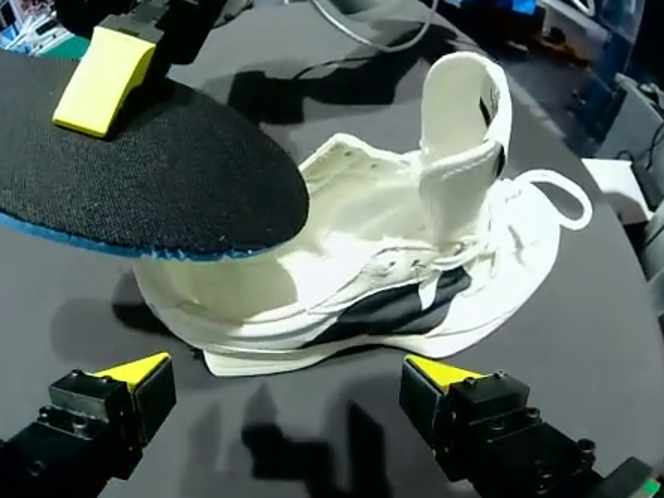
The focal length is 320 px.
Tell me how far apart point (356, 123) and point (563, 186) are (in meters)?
0.250

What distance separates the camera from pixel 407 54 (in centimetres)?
44.2

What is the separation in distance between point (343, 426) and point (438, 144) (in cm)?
17.7

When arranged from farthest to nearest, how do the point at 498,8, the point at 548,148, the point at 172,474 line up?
1. the point at 498,8
2. the point at 548,148
3. the point at 172,474

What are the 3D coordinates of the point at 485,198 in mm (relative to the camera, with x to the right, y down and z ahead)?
(62, -20, 115)

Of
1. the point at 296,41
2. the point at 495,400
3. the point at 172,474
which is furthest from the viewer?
the point at 296,41

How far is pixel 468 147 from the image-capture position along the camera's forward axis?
12.4cm

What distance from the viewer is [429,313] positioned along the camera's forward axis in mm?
177

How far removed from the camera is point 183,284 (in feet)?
0.435

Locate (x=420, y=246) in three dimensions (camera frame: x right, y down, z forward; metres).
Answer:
(0.038, -0.001, 0.130)

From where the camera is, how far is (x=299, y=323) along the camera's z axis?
13.7cm

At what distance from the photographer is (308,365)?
8.13 inches

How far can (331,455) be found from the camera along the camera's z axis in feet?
0.572

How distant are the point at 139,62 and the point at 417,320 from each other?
0.185 m

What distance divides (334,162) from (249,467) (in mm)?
196

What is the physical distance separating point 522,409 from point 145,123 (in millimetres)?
151

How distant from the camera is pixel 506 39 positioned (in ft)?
7.262

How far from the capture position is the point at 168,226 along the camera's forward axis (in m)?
0.082

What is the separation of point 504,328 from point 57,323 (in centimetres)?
40.1

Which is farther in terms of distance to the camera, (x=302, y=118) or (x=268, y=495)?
(x=302, y=118)

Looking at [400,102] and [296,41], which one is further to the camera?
[296,41]

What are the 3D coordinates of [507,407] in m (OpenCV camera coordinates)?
(0.050, 0.044, 0.071)

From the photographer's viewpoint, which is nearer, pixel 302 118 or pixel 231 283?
pixel 231 283
